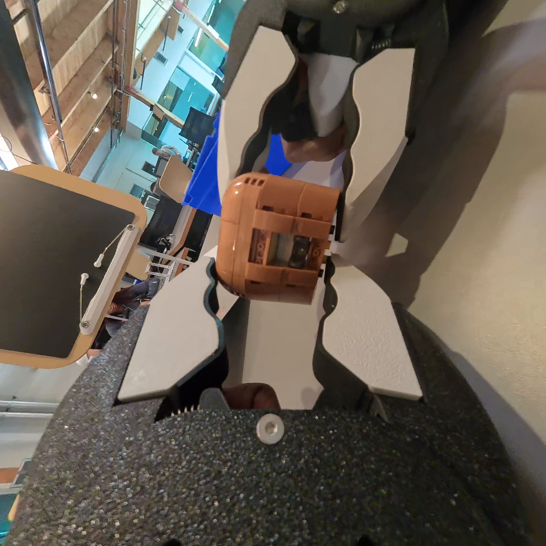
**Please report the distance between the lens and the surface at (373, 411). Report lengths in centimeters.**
6.2 centimeters

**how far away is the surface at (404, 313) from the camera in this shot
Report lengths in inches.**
3.4 inches

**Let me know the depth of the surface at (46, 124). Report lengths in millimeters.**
4228 millimeters

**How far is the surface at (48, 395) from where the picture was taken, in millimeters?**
4698 millimeters

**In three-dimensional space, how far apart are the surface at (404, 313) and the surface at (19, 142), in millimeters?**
4745 millimeters

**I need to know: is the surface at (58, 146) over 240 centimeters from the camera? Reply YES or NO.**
YES

